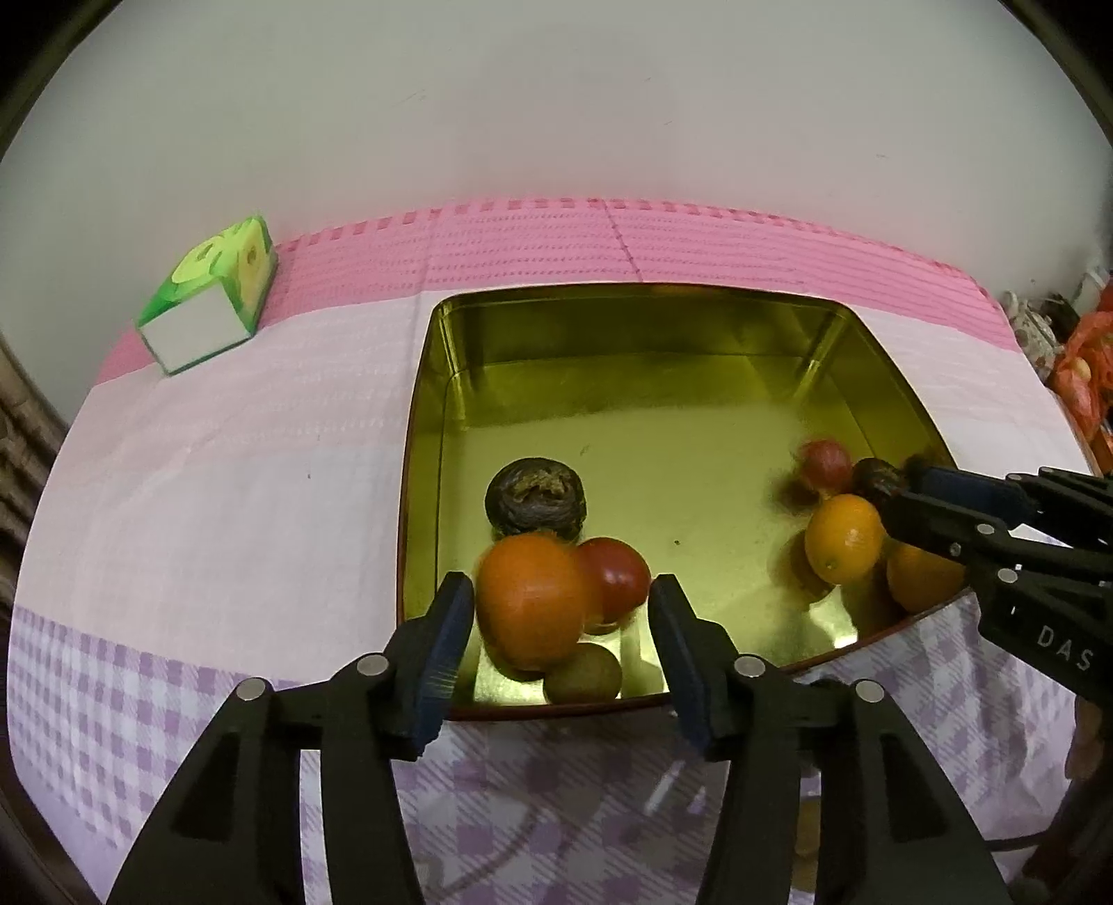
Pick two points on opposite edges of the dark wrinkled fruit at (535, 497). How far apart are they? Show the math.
True size: about 3.7 cm
Endpoints: (486, 493), (585, 502)
Size in the image = sqrt((585 - 486)^2 + (502 - 493)^2) = 99 px
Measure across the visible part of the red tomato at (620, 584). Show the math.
True size: about 2.7 cm
Endpoints: (605, 537), (629, 612)
Size in the image = sqrt((629 - 605)^2 + (612 - 537)^2) = 79 px
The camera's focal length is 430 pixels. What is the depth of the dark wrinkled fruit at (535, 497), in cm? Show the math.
Distance = focal length * true size / size in the image = 430 * 3.7 / 99 = 16.1 cm
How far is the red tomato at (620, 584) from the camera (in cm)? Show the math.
Distance = focal length * true size / size in the image = 430 * 2.7 / 79 = 14.7 cm
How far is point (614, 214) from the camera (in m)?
0.345
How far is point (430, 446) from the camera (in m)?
0.168
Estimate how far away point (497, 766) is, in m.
0.124
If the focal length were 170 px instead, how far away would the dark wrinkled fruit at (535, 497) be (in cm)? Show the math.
Distance = focal length * true size / size in the image = 170 * 3.7 / 99 = 6.4 cm
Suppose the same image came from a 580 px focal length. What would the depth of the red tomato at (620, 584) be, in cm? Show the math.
Distance = focal length * true size / size in the image = 580 * 2.7 / 79 = 19.8 cm
